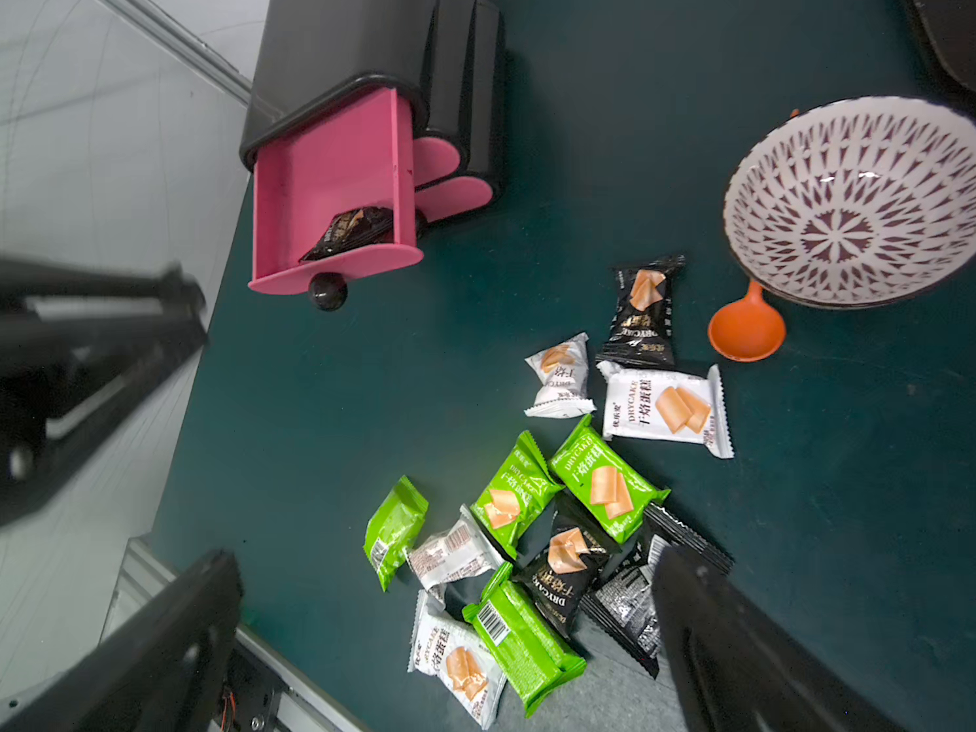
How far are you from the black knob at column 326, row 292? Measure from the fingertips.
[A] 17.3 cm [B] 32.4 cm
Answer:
[B]
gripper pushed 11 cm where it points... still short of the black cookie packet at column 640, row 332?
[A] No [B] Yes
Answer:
[B]
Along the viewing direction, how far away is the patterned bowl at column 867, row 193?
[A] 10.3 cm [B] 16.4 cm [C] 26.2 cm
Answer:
[C]
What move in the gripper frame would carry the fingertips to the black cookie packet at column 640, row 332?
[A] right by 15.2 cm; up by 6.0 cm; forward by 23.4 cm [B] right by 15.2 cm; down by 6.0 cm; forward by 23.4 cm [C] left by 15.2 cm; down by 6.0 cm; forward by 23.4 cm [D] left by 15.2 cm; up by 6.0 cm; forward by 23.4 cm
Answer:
[B]
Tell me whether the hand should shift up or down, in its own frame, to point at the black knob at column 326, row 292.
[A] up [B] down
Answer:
[B]
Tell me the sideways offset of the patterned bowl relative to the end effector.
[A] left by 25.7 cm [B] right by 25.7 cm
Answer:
[B]
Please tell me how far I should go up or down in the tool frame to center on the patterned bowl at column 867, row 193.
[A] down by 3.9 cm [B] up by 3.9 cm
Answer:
[B]
